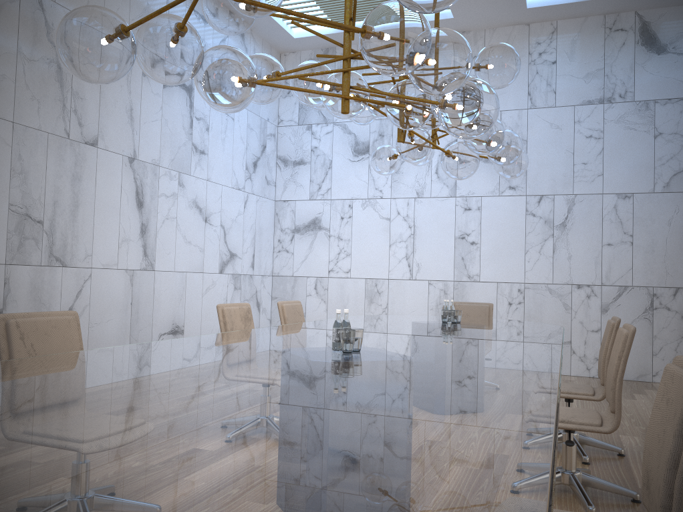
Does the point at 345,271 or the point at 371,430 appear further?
the point at 345,271

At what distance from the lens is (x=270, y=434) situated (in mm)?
1367

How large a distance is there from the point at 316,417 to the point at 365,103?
2.32m

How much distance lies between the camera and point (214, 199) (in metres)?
8.17

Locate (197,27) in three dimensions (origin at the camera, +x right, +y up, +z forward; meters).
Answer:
(-1.88, 2.99, 7.75)

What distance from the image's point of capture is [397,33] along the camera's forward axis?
2194mm

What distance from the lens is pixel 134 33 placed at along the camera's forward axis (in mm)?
6636

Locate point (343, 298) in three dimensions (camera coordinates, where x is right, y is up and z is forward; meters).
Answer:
(0.04, -0.66, 9.35)

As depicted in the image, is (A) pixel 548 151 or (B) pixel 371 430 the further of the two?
(A) pixel 548 151

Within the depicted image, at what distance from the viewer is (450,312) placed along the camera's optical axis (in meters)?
5.69

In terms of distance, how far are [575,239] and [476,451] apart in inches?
296

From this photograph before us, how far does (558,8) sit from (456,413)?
311 inches

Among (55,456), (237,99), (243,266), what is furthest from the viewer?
(243,266)

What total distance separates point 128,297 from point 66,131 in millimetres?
1895

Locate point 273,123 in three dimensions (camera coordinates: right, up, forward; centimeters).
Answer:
(-112, 218, 978)

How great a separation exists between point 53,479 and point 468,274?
26.3 ft

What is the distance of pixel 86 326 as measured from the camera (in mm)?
6029

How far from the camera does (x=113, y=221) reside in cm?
637

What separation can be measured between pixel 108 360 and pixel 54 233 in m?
3.69

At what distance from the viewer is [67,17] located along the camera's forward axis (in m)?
2.13

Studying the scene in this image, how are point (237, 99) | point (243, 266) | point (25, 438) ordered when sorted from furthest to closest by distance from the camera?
1. point (243, 266)
2. point (237, 99)
3. point (25, 438)

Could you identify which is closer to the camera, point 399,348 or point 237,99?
point 237,99

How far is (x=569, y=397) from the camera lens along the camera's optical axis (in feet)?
13.8
